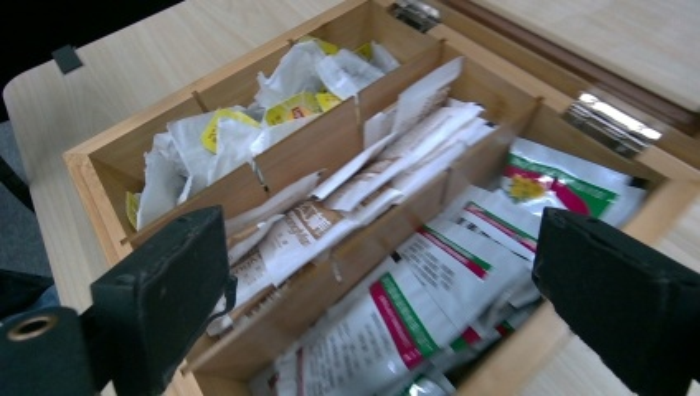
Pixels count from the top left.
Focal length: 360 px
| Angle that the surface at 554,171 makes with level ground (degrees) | 30 |
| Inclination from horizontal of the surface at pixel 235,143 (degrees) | 45 |
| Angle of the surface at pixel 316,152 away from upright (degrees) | 7 |
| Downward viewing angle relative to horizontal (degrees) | 59 |
